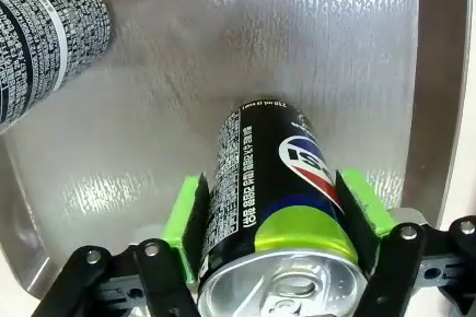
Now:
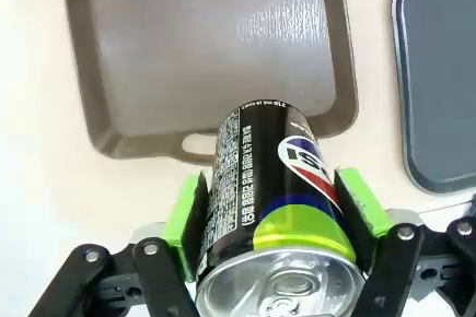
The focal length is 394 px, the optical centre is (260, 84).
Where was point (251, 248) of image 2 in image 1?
moved
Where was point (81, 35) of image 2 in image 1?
out of view
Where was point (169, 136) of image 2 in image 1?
hidden
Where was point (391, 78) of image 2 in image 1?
hidden
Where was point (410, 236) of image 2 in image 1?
on the gripper
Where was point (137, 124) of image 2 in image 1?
hidden
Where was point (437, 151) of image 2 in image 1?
out of view
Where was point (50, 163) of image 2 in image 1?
out of view
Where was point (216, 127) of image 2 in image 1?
hidden
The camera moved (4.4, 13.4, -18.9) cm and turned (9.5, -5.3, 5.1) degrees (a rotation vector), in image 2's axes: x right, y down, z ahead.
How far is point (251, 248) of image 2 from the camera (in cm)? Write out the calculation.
Same point in image 1: it moved, so can't triangulate
Estimated depth ≈ 9.7 cm
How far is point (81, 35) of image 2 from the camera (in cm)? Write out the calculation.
Same point in image 1: out of view, so can't triangulate
Estimated depth ≈ 39.4 cm
